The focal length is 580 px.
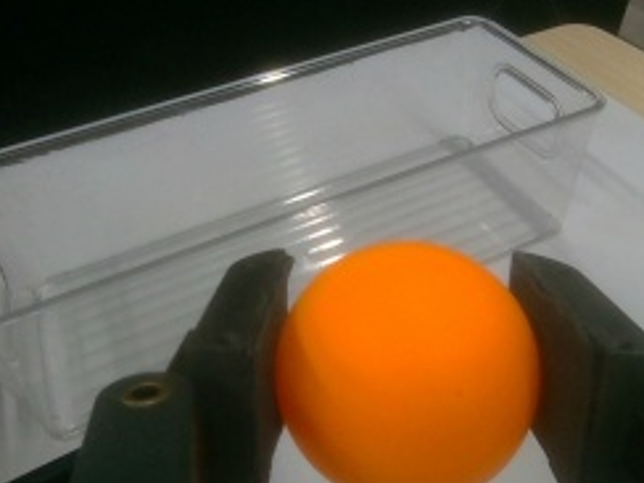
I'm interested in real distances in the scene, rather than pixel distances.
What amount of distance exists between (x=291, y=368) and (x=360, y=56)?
0.23m

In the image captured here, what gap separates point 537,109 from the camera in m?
0.28

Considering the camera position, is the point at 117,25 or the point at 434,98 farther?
the point at 117,25

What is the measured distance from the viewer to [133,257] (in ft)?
0.96

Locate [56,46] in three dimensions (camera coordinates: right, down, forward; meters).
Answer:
(-0.398, -0.294, 0.883)

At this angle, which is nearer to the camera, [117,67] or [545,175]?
[545,175]

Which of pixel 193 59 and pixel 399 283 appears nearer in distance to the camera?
pixel 399 283

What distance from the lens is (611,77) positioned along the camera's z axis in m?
0.42

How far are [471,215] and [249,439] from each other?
0.20 metres

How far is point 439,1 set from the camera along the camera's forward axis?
1175mm

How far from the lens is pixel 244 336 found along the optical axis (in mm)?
63

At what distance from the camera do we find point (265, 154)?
29.6 cm

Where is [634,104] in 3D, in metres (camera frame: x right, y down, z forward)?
(0.217, -0.095, 0.389)

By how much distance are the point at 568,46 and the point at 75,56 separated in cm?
74.2

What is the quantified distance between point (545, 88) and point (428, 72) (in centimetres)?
6.4

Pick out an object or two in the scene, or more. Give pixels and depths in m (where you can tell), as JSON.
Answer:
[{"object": "clear plastic oblong bin", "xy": [223, 217]}, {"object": "smooth orange plastic ball", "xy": [402, 368], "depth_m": 0.064}]

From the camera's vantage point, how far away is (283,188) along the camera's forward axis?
12.39 inches

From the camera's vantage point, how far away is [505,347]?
0.07 m
